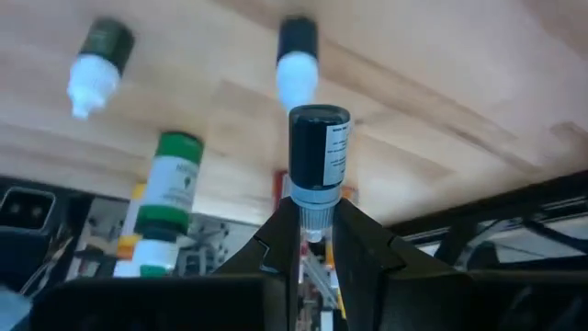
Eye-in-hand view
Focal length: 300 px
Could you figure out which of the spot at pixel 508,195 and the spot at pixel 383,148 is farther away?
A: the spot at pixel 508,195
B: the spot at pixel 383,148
A
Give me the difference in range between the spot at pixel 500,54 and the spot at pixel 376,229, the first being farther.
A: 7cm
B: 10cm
A
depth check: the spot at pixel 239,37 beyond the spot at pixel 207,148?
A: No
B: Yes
A
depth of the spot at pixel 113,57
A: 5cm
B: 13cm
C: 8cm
B
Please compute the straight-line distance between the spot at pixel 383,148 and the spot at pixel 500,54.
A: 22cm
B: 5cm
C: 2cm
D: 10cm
D
